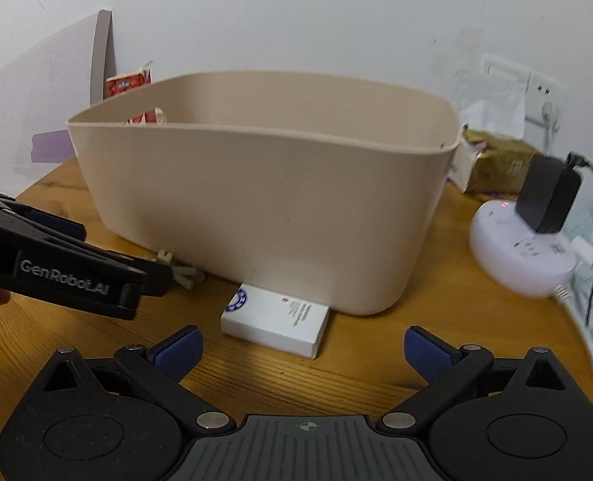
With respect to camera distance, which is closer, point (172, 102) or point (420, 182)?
point (420, 182)

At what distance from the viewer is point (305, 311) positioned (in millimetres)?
186

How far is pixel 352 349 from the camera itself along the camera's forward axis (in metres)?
0.18

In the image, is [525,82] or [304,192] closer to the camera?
[304,192]

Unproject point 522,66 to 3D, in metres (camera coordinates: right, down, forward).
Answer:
(0.377, -0.305, 0.370)

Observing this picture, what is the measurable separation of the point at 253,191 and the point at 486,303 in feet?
0.62

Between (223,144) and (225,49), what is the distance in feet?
1.69

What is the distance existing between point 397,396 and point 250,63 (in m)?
0.58

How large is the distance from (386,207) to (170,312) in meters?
0.15

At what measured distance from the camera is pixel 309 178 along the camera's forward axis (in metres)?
0.13

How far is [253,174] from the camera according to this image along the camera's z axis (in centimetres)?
14.2

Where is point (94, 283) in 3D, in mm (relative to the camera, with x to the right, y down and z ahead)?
(-83, 17, 110)

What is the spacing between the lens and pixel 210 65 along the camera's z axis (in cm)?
54.8

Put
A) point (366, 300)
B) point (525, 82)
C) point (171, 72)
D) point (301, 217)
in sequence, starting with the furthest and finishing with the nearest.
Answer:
point (171, 72), point (525, 82), point (366, 300), point (301, 217)

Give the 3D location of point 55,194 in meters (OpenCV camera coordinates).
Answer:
(-0.344, -0.070, 0.350)

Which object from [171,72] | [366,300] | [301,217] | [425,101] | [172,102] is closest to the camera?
[301,217]

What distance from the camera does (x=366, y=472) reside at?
4.1cm

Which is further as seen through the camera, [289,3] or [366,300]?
[289,3]

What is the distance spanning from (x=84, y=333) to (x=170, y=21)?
625 mm

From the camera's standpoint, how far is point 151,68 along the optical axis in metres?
0.58

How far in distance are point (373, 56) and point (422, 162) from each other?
1.472 ft

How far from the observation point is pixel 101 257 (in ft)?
0.38

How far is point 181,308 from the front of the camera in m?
0.20
